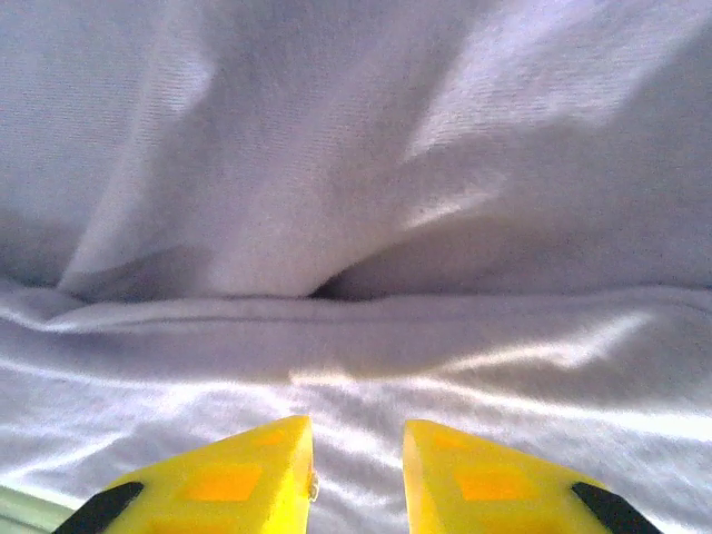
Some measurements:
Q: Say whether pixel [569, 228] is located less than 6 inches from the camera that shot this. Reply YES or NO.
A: YES
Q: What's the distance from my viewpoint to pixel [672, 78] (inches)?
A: 2.5 inches
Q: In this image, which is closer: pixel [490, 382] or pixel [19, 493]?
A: Pixel [490, 382]
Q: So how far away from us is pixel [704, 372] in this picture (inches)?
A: 3.2 inches
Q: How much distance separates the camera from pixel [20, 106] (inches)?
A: 4.0 inches
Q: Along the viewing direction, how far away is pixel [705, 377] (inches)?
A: 3.3 inches
